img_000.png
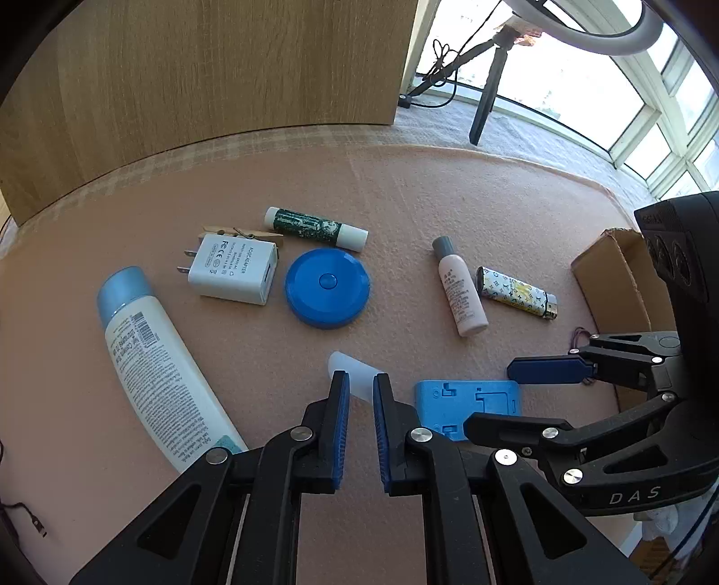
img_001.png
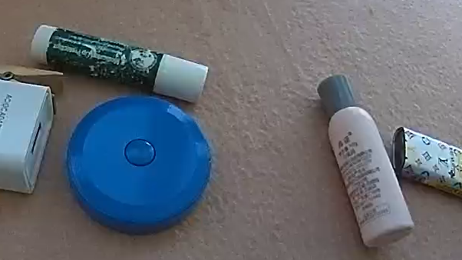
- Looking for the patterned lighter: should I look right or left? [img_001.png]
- right
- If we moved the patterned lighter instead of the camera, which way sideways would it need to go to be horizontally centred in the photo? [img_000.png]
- left
